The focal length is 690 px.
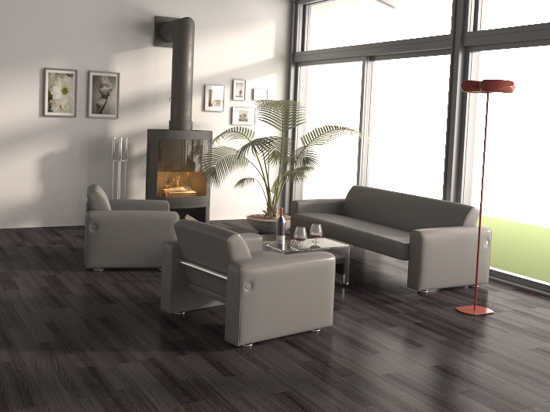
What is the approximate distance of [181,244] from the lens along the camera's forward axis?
4.82 meters

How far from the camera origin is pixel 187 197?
8353 millimetres

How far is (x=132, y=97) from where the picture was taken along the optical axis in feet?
28.1

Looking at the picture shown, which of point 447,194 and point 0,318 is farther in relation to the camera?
point 447,194

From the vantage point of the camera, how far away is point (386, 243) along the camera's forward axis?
6152 millimetres

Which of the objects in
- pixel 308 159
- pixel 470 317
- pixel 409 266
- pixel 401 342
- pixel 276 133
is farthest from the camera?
pixel 276 133

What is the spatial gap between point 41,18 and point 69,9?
36cm

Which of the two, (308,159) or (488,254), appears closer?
(488,254)

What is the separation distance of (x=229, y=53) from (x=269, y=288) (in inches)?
215

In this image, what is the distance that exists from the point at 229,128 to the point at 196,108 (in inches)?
22.5

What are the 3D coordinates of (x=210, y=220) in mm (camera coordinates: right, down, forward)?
(-879, 194, 9371)

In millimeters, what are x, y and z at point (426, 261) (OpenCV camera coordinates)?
(1268, 461, 5914)

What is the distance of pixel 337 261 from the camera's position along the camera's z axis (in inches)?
238

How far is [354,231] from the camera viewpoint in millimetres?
6571

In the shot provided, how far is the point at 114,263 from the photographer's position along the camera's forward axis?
6160 mm

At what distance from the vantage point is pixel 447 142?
7.05 metres

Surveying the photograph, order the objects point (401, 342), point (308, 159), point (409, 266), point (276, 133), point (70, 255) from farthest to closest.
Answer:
point (276, 133) → point (308, 159) → point (70, 255) → point (409, 266) → point (401, 342)

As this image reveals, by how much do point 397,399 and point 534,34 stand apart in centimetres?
385

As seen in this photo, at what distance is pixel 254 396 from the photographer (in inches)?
143

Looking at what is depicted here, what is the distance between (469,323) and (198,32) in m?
5.43

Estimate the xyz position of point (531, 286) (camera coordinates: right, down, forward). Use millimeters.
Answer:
(2286, 715, 6348)

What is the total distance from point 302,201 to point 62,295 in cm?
307

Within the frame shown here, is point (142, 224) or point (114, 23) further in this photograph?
point (114, 23)
